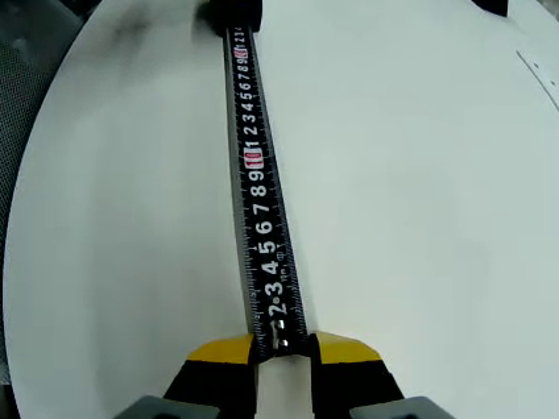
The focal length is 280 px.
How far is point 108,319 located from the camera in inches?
5.03

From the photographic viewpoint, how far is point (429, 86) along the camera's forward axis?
0.612ft

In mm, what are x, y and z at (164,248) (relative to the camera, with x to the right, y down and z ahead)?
(-63, 21, 143)

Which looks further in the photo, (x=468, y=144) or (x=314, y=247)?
(x=468, y=144)

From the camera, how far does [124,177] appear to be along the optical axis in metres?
0.16

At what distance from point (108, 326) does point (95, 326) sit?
1.0 centimetres

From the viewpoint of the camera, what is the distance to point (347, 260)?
0.14 m

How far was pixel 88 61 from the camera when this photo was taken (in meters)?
0.21

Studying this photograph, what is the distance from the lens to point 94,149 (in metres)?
0.17

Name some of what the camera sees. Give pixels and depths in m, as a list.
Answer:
- blade (255, 171): 0.144 m

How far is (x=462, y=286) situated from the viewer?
132mm

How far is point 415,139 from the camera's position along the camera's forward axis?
16.7 centimetres

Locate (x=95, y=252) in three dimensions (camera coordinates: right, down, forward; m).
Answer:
(-0.111, 0.027, 0.142)

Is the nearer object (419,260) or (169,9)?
(419,260)

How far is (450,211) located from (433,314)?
6.3cm

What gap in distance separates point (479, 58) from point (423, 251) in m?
0.24

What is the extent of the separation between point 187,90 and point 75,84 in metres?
0.14
